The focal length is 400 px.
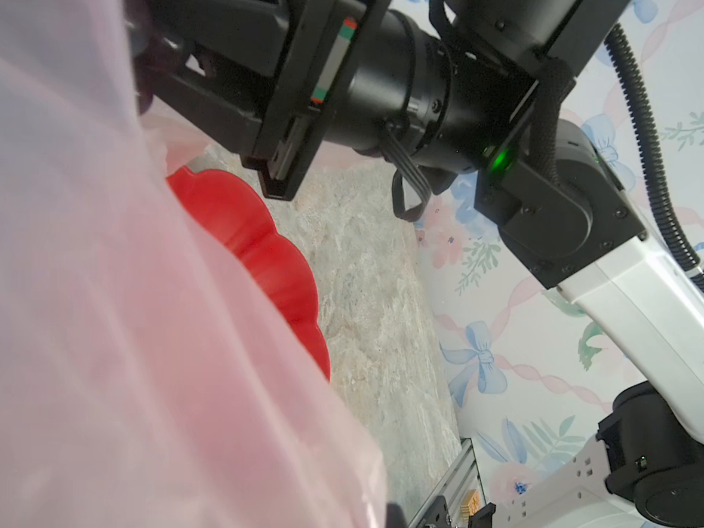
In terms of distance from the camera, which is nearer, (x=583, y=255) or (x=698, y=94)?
(x=583, y=255)

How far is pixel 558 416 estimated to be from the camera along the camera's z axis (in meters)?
0.718

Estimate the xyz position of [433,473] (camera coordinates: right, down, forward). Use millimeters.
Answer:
(135, 324, 627)

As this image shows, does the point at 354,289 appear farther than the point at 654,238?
Yes

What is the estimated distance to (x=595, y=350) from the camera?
0.688 metres

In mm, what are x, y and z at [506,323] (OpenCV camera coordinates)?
(314, 114, 776)

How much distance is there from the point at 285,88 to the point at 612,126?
75.3 cm

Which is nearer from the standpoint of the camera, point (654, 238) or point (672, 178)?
point (654, 238)

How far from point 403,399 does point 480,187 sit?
18.07 inches

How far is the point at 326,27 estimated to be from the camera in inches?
5.36

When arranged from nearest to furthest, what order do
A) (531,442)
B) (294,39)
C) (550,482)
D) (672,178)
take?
(294,39)
(550,482)
(672,178)
(531,442)

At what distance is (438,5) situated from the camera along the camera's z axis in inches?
7.67

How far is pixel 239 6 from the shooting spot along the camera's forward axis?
13.3 centimetres

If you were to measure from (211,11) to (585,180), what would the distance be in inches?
6.89

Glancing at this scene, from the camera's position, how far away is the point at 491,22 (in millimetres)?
175

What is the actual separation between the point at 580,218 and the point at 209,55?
0.580 ft

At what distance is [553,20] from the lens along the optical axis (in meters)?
0.168

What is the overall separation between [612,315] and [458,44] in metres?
0.170

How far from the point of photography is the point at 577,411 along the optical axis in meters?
0.699

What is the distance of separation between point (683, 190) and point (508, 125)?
645 mm

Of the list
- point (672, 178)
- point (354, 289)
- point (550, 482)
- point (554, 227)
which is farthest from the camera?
point (672, 178)

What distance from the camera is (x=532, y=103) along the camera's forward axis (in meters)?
0.189

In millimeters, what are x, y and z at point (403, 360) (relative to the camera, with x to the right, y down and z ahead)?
(86, 148, 635)
